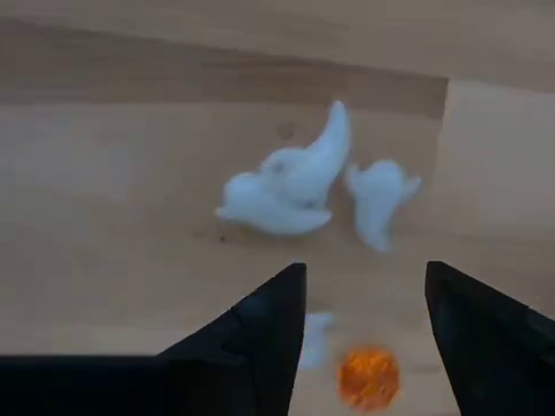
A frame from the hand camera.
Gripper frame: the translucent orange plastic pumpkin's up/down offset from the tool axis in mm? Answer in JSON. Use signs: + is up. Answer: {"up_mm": -50}
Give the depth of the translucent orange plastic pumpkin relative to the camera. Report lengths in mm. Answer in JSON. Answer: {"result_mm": 141}
